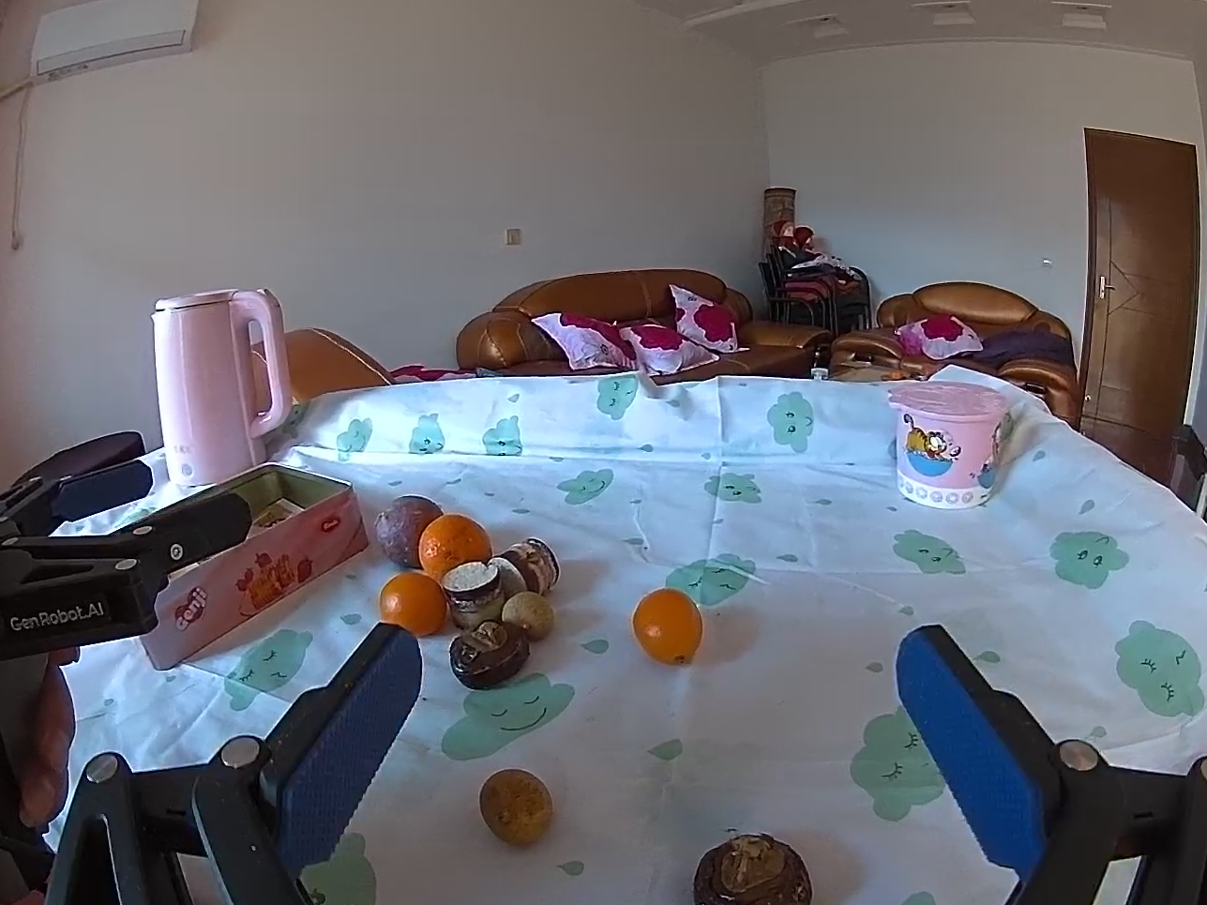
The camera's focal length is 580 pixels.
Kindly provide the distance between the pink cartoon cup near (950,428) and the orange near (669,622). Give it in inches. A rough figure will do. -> I get 11 in.
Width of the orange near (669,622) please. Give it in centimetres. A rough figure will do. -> That'd be about 3 cm.
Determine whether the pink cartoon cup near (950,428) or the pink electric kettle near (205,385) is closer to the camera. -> The closer one is the pink cartoon cup.
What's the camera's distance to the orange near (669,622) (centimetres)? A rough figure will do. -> Maybe 27 cm.
